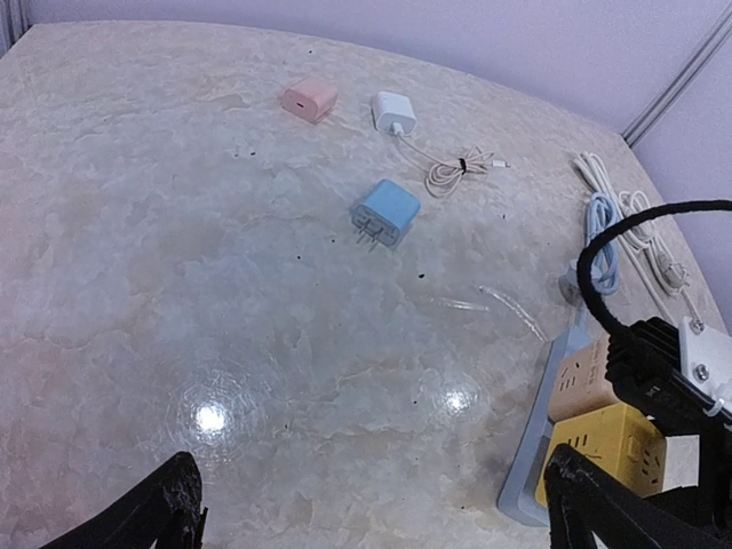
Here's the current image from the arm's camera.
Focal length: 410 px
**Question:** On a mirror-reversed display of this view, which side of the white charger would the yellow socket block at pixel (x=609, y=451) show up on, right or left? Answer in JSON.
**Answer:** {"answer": "left"}

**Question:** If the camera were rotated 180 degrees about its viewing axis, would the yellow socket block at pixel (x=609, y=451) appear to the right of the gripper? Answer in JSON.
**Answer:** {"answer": "no"}

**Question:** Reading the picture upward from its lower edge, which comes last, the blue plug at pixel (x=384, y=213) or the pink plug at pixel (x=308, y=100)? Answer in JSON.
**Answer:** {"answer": "the pink plug"}

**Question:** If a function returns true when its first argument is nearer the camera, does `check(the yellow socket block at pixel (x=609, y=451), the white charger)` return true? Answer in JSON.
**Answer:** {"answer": "yes"}

